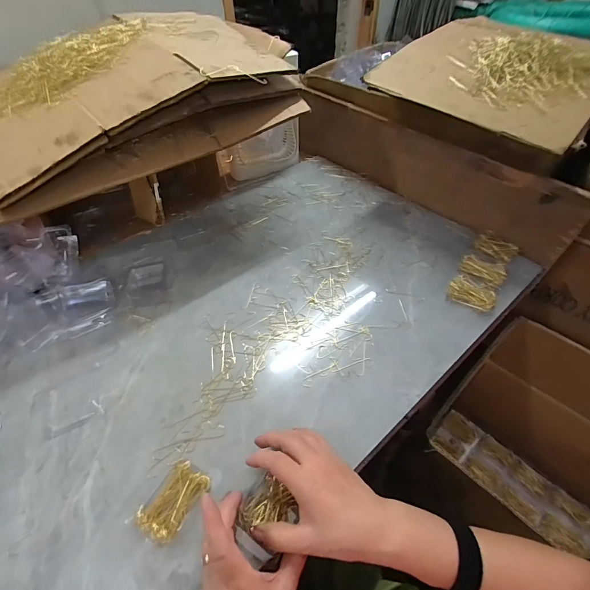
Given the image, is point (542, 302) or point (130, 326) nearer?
point (130, 326)

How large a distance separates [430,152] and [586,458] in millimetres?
715

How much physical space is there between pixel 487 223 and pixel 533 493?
638 mm

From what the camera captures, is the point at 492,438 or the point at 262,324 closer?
the point at 262,324

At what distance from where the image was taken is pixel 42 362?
0.481 metres

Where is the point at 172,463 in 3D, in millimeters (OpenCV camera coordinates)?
(-145, 198, 383)

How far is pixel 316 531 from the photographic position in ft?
0.972

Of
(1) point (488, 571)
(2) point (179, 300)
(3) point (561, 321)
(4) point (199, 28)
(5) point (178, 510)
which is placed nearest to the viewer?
(1) point (488, 571)

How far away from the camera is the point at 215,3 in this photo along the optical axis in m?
0.929

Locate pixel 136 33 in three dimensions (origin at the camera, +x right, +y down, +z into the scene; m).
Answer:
(-0.268, -0.442, 0.551)

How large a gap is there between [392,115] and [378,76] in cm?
10.0

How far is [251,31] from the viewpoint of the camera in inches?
26.28

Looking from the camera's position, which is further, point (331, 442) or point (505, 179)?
point (505, 179)

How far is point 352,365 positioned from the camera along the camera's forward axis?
47.0cm

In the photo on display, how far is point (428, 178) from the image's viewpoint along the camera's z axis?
718 millimetres

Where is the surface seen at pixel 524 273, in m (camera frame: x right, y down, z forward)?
(0.422, -0.040, 0.600)

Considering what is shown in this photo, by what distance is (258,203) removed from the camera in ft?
2.509

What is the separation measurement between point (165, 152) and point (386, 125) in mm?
475

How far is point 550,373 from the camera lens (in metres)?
0.652

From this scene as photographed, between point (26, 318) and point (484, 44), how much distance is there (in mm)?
944

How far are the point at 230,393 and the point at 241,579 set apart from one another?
205 millimetres

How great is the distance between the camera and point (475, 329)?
19.85 inches

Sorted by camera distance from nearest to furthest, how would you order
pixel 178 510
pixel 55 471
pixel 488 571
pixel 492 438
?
1. pixel 488 571
2. pixel 178 510
3. pixel 55 471
4. pixel 492 438
